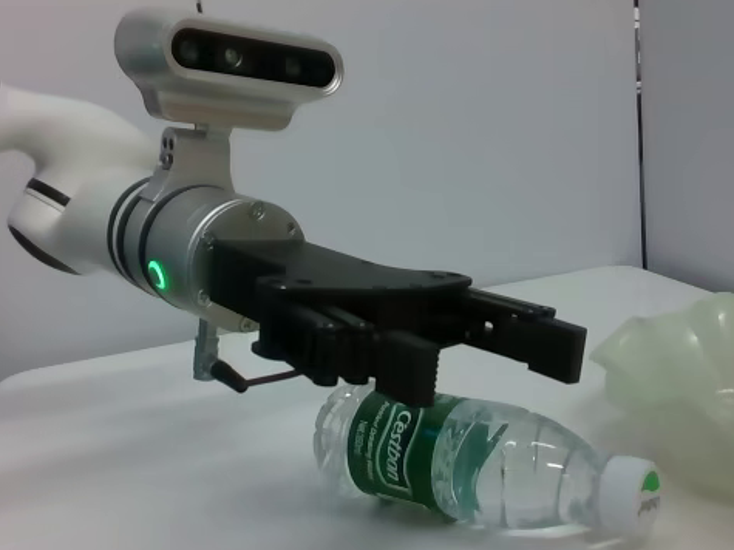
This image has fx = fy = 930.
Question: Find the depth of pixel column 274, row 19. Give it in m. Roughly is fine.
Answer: About 0.82 metres

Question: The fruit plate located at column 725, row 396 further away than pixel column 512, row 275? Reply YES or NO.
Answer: NO

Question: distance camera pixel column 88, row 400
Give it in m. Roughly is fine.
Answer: About 0.72 metres

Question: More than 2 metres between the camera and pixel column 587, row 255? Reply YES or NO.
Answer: NO

